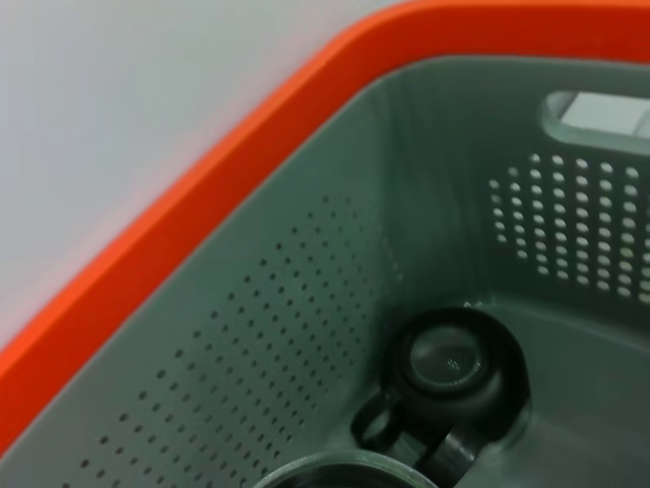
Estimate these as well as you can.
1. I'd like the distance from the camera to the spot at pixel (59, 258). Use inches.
8 inches
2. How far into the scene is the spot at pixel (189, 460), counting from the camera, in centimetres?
26 centimetres
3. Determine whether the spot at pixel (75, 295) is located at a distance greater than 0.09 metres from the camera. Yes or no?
yes
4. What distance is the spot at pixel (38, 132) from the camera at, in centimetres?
19 centimetres
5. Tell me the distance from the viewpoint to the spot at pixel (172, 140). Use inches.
9 inches
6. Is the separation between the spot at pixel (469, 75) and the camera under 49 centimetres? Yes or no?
yes
